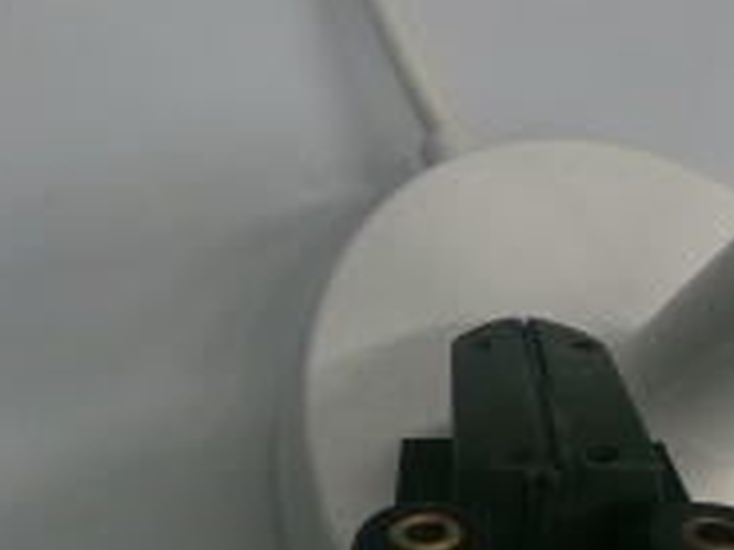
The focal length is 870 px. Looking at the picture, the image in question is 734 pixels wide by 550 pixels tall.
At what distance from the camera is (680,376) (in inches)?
3.28

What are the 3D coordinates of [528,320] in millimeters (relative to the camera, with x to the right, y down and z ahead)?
(23, 6, 119)

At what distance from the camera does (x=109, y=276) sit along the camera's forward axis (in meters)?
0.15

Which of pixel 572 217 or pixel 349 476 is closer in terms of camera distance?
pixel 349 476

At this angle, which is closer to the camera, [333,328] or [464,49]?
[333,328]

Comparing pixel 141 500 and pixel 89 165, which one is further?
pixel 89 165

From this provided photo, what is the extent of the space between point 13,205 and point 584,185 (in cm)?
9.3

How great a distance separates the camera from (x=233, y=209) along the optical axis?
0.516ft

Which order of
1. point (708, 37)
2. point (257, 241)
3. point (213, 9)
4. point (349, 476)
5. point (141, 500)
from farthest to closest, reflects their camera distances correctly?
1. point (708, 37)
2. point (213, 9)
3. point (257, 241)
4. point (141, 500)
5. point (349, 476)

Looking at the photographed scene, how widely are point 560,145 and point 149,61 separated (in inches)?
3.13

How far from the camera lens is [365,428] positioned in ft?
0.36

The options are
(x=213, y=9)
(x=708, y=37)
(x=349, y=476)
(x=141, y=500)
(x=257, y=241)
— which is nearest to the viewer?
(x=349, y=476)

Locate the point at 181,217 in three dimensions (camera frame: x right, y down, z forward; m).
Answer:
(-0.032, -0.010, 0.154)

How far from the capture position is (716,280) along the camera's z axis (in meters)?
0.09

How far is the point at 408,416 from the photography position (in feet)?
0.36

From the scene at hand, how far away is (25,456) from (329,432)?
0.162 ft

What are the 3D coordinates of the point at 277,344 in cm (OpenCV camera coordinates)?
(-1.5, 1.2, 14.6)

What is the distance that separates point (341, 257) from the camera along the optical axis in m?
0.12

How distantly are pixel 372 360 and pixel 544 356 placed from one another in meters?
0.03

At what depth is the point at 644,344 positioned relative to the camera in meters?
0.09

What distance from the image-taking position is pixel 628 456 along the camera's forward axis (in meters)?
0.07

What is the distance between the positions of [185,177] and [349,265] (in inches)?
1.97
